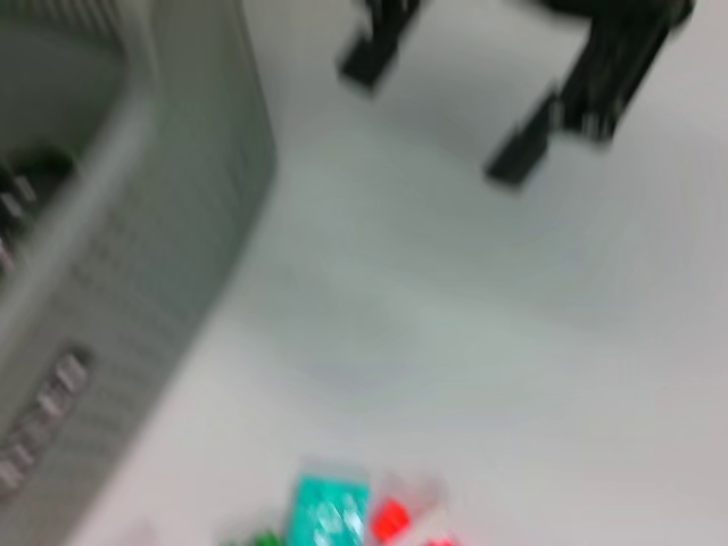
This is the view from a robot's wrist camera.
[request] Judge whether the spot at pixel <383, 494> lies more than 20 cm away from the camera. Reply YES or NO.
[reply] YES
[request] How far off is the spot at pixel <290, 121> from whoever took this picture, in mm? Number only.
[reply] 354
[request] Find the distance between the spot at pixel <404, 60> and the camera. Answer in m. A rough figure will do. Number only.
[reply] 0.36
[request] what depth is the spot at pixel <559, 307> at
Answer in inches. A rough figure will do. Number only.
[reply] 13
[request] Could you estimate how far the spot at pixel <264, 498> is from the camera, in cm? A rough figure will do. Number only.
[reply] 30
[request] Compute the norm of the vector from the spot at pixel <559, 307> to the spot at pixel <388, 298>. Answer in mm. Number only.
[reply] 79
